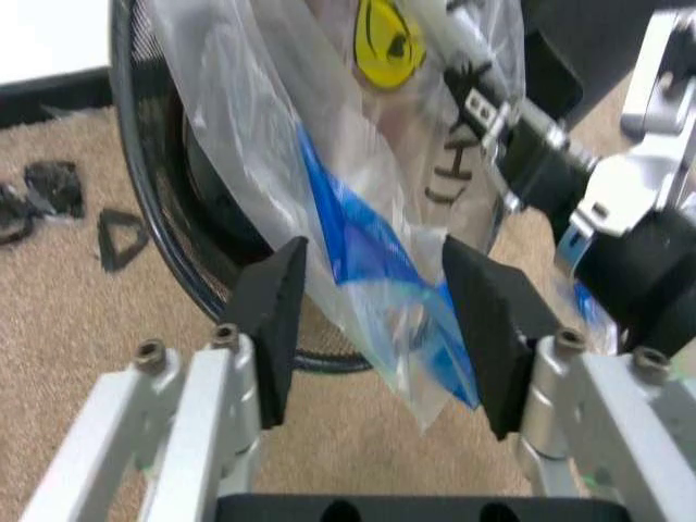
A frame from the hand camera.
Comparing how far pixel (x=661, y=145) and pixel (x=61, y=98) are from the camera, the farther is pixel (x=61, y=98).
The distance between the camera and pixel (x=506, y=475) comes out to 533 mm.
The camera sees pixel (x=648, y=218) at a depth of 172 mm.
In this image, the depth of pixel (x=51, y=293) is roughly 418 mm.
